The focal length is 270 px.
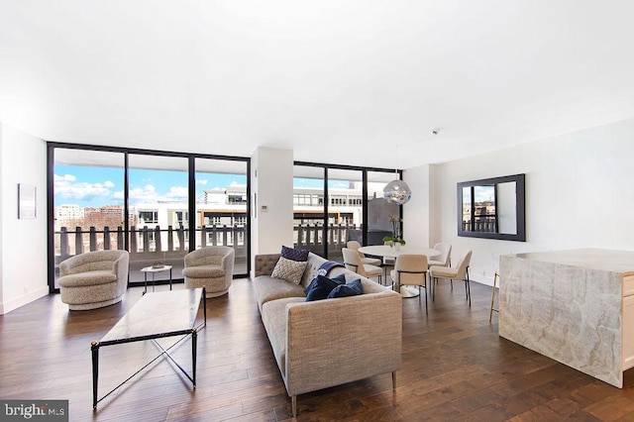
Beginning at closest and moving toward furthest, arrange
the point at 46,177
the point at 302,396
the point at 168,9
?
the point at 168,9 < the point at 302,396 < the point at 46,177

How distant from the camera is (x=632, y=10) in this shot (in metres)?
1.60

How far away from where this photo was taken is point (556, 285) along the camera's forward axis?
101 inches

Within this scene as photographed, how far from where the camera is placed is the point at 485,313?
364cm

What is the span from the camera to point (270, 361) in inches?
97.4

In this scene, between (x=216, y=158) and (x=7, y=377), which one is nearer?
(x=7, y=377)

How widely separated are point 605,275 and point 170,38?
12.7 feet

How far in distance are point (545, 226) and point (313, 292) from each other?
4.29m

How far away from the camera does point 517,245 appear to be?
185 inches

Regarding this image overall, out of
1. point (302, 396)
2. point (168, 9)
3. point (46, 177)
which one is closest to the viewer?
point (168, 9)

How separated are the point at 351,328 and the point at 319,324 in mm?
247

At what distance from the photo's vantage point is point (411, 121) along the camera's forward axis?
3.48 m

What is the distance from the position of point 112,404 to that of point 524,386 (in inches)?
124

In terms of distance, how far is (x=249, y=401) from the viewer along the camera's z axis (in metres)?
1.95

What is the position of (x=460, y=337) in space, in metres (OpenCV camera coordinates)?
(1.59, 1.40, 2.96)

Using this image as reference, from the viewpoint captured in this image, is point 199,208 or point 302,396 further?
point 199,208

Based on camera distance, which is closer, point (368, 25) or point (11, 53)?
point (368, 25)

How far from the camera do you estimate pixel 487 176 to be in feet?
16.9

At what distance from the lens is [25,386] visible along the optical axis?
2088mm

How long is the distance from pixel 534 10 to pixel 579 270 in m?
2.19

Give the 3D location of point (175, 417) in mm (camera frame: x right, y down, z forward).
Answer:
(-950, 1390, 1795)

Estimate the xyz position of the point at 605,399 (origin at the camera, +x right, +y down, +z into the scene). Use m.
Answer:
(2.16, 1.41, 2.00)

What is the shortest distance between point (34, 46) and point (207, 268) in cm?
313
